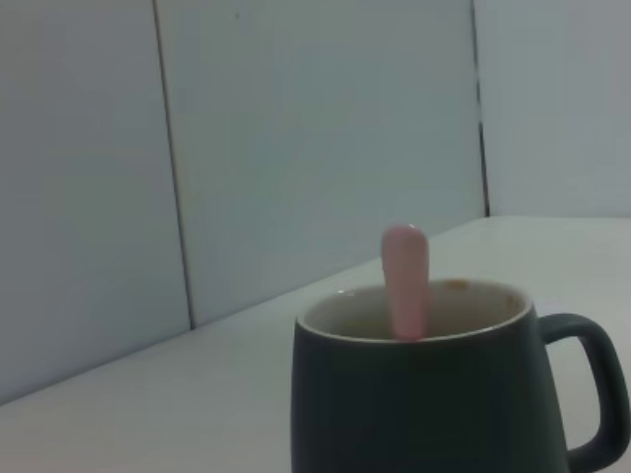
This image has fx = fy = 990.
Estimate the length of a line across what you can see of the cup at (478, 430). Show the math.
True span: about 12.1 cm
Endpoints: (291, 430), (628, 430)
Apparent span = 628 - 291 = 337 px
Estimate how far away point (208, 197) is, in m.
0.67
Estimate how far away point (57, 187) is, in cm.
57.8
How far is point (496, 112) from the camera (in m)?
0.91
